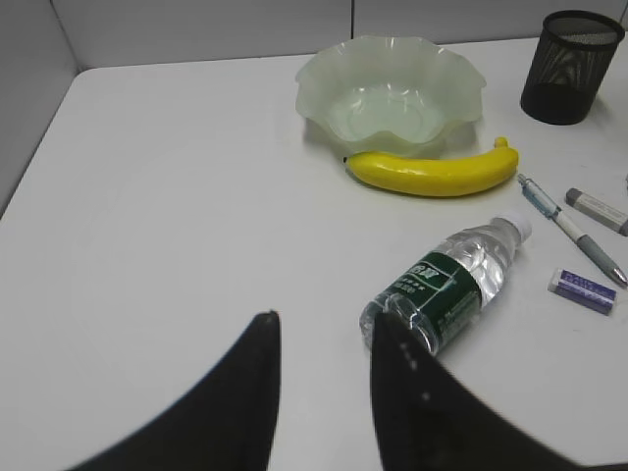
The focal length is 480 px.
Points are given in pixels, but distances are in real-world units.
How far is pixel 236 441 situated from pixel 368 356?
317mm

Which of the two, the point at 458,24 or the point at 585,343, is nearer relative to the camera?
the point at 585,343

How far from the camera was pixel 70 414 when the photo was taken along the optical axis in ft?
1.153

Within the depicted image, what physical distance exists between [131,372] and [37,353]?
82 mm

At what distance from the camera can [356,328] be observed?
390 millimetres

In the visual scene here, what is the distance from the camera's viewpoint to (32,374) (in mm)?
374

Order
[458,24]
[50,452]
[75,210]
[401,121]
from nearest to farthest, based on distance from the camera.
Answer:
[50,452] < [75,210] < [401,121] < [458,24]

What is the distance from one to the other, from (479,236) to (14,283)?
40.7cm

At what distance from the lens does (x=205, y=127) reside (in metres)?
0.587

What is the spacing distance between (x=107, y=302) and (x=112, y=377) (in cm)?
7.1

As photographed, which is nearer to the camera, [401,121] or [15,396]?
[15,396]

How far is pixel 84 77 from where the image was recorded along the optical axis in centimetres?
67.6

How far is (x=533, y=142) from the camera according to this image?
0.542 meters

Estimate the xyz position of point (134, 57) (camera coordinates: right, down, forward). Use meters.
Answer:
(-0.252, -0.224, 0.683)

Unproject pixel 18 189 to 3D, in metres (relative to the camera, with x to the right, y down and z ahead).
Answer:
(-0.316, -0.029, 0.520)

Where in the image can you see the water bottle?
(441, 285)

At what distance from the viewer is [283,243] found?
454mm

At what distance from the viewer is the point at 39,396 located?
1.184 ft
